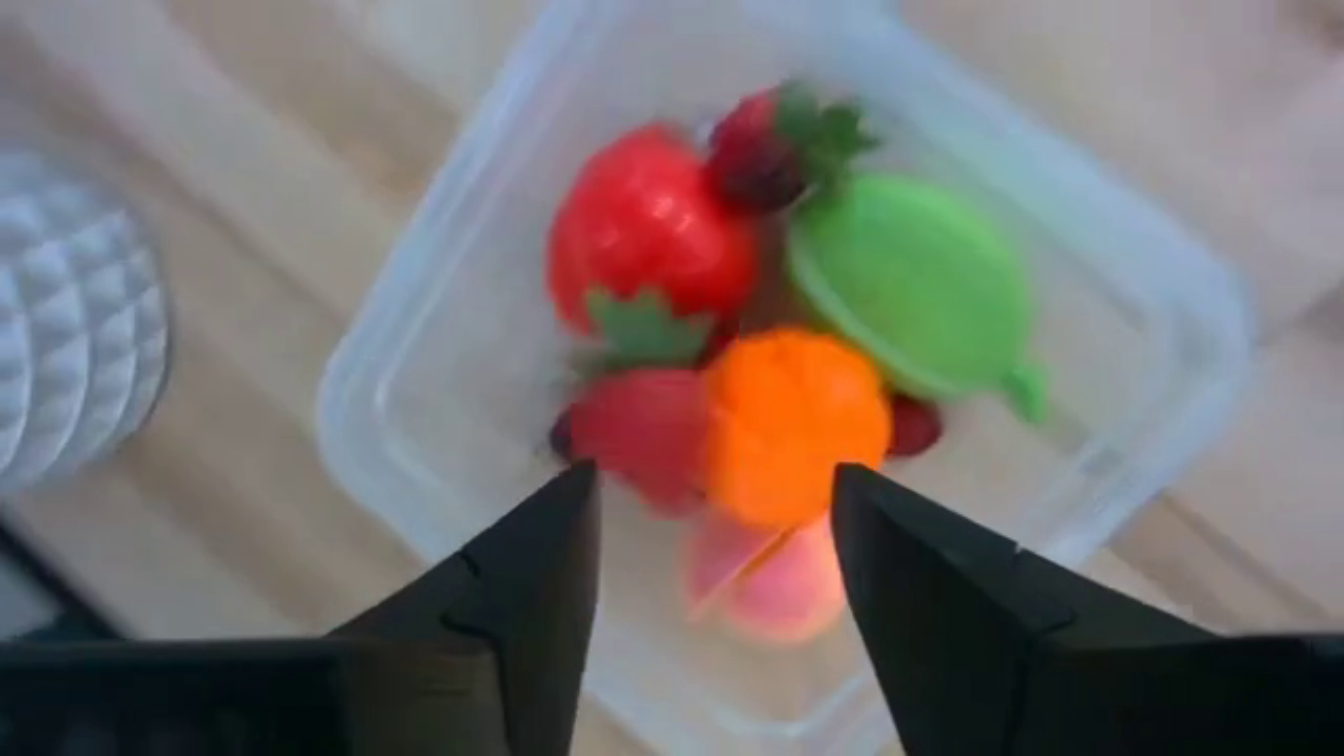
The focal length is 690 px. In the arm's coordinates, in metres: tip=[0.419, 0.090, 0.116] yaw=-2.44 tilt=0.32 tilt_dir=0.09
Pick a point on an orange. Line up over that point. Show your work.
Orange: pixel (801, 421)
Where the gripper would land: (773, 414)
Offset right in the image ≈ 0.007 m
Offset up in the image ≈ -0.002 m
Image right, in the arm's axes = (cos(yaw), sin(yaw)) = (cos(-2.44), sin(-2.44)) = (-0.764, -0.645)
Image up, in the arm's axes = (-sin(yaw), cos(yaw)) = (0.645, -0.764)
Move = offset right · image right + offset up · image up = 0.007 · (-0.764, -0.645) + (-0.002) · (0.645, -0.764) = (-0.007, -0.003) m
Target = tip + move = (0.419, 0.090) + (-0.007, -0.003) = (0.412, 0.087) m
Length of the move = √((-0.007)² + (-0.003)²) = 0.008 m
Lined up before moving (within 0.02 m)? 0.008 < 0.02, so yes
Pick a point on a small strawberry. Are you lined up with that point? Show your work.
Small strawberry: pixel (786, 143)
Where the gripper would land: (773, 414)
Offset right in the image ≈ -0.001 m
Offset up in the image ≈ 0.062 m
Image right, in the arm's axes = (cos(yaw), sin(yaw)) = (cos(-2.44), sin(-2.44)) = (-0.764, -0.645)
Image up, in the arm's axes = (-sin(yaw), cos(yaw)) = (0.645, -0.764)
Move = offset right · image right + offset up · image up = -0.001 · (-0.764, -0.645) + 0.062 · (0.645, -0.764) = (0.041, -0.047) m
Target = tip + move = (0.419, 0.090) + (0.041, -0.047) = (0.460, 0.043) m
Length of the move = √(0.041² + (-0.047)²) = 0.062 m
Lined up (within 0.02 m)? 0.062 ≥ 0.02, so no
